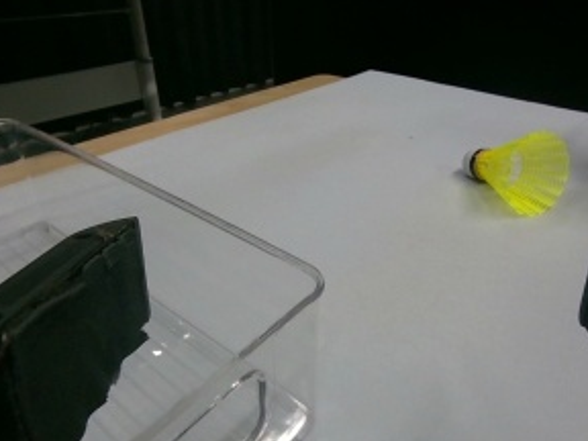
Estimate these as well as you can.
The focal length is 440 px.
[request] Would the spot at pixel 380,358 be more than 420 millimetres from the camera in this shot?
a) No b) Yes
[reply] a) No
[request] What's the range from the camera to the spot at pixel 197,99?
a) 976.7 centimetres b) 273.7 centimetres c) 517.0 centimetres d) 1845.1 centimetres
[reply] b) 273.7 centimetres
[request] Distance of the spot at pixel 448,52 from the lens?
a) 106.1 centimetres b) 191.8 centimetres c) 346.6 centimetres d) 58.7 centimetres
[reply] a) 106.1 centimetres
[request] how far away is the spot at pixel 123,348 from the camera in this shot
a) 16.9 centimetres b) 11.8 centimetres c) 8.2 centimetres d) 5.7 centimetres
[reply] c) 8.2 centimetres
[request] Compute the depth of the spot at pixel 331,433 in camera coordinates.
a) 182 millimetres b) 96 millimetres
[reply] a) 182 millimetres
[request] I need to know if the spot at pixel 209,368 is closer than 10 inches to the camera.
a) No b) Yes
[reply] b) Yes
